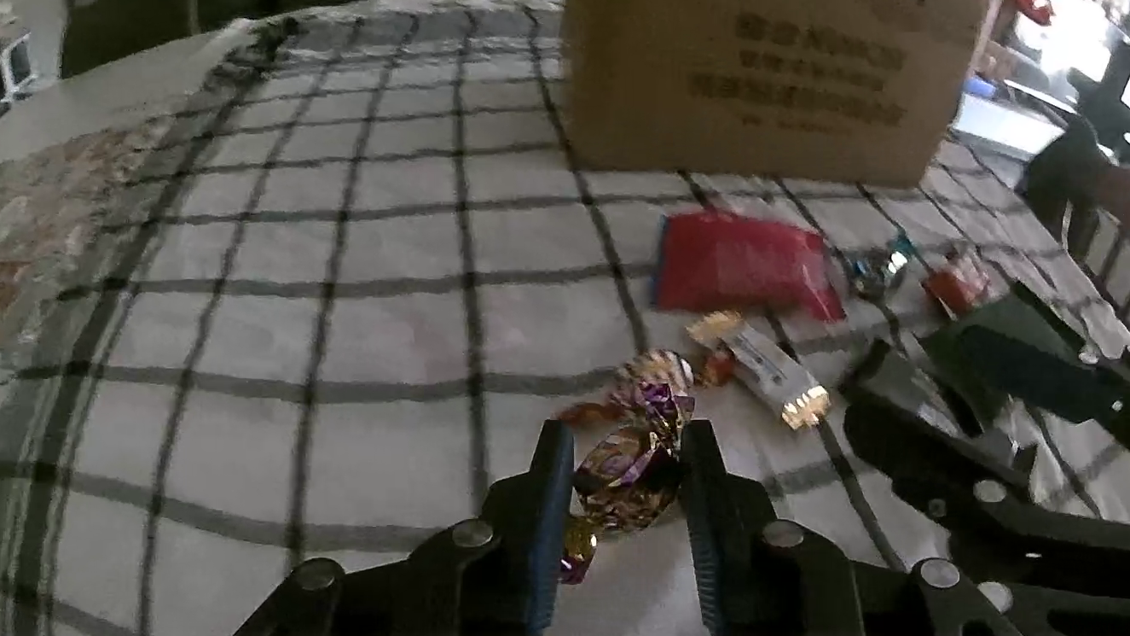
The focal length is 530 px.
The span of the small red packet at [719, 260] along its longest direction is 7 cm.
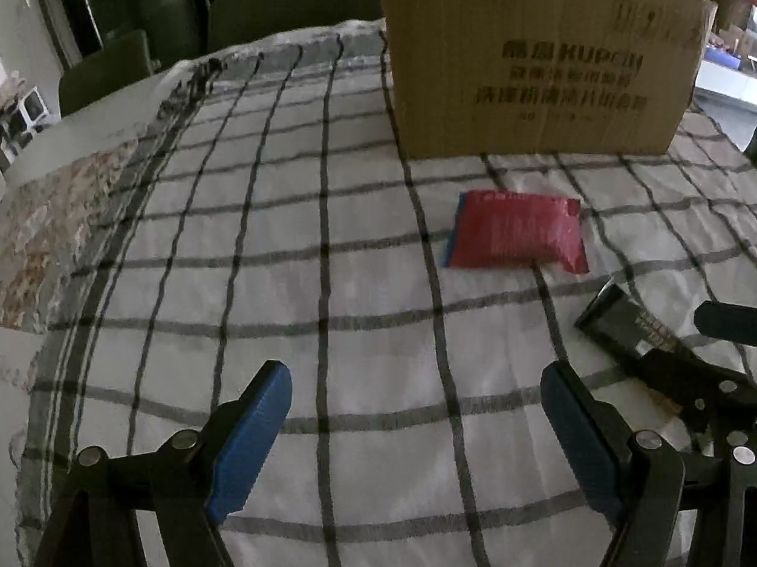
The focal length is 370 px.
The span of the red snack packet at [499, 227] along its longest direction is 7 cm.
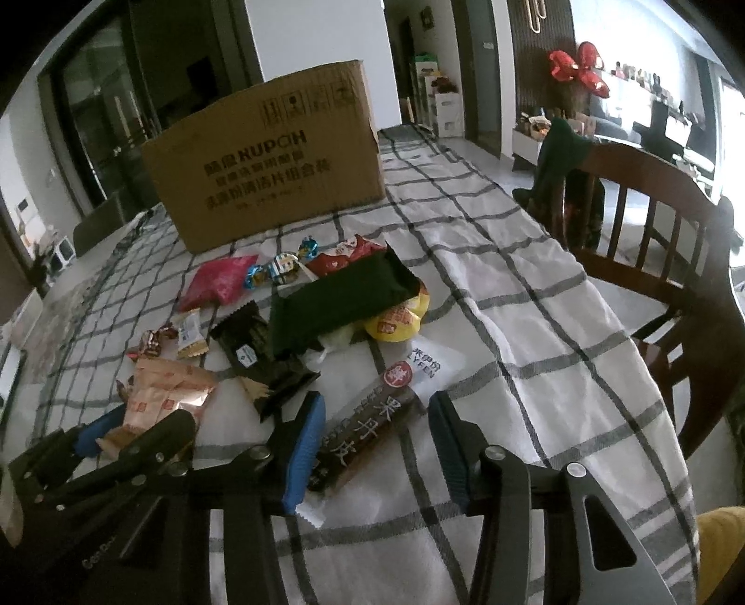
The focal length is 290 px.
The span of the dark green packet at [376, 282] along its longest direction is 9 cm.
